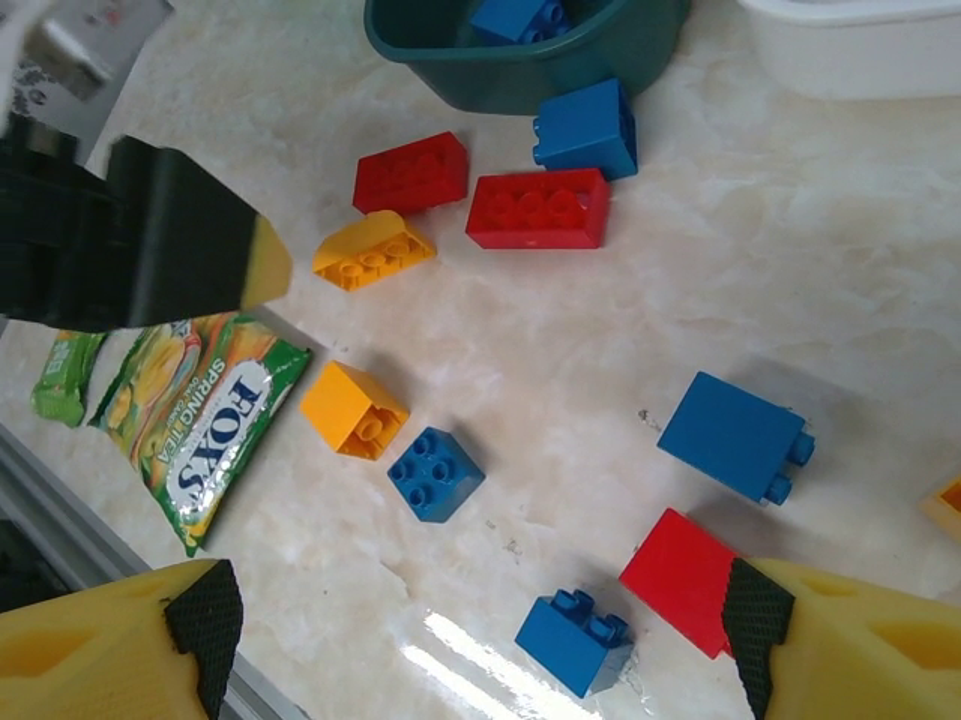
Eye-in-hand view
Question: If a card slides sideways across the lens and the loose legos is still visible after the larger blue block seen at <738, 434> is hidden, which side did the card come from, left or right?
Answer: Right.

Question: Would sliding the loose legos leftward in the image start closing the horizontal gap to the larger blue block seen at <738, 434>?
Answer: No.

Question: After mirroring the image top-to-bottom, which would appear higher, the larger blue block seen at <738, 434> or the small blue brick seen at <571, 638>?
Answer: The small blue brick.

